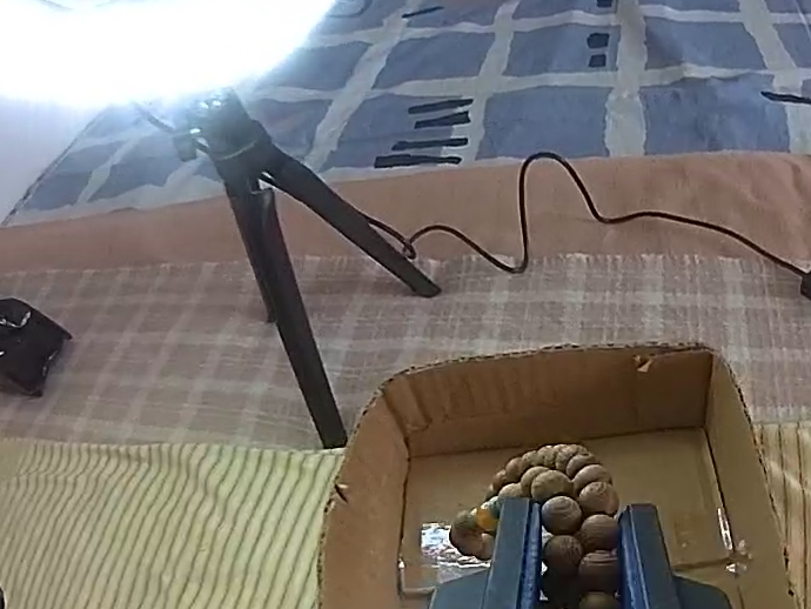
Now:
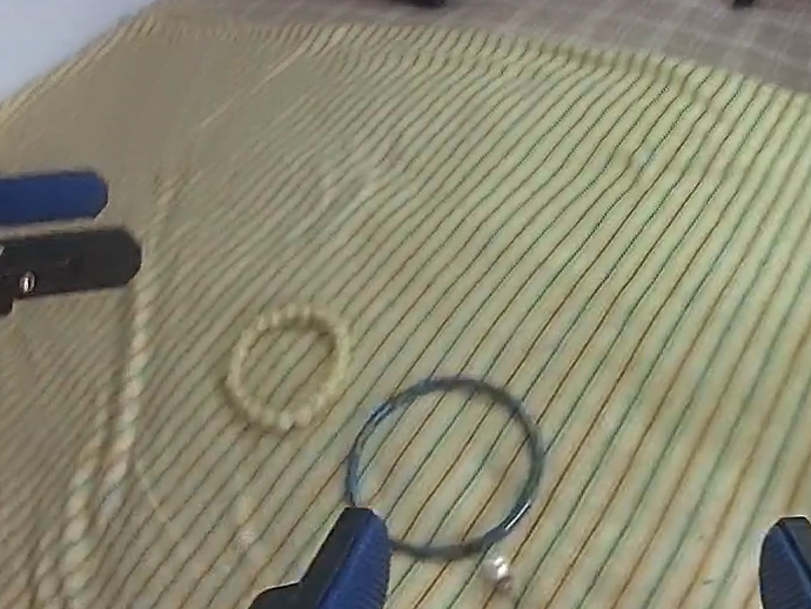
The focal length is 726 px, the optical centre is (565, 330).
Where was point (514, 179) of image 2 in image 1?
out of view
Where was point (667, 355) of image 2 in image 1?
out of view
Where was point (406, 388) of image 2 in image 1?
out of view
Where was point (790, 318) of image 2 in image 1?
out of view
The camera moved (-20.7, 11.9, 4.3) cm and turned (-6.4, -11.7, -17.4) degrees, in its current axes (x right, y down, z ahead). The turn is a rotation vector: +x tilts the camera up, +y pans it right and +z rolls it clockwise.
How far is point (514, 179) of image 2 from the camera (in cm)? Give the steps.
Same point in image 1: out of view, so can't triangulate
Depth ≈ 34.3 cm
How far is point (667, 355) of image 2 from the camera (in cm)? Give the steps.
Same point in image 1: out of view, so can't triangulate
Depth ≈ 27.1 cm
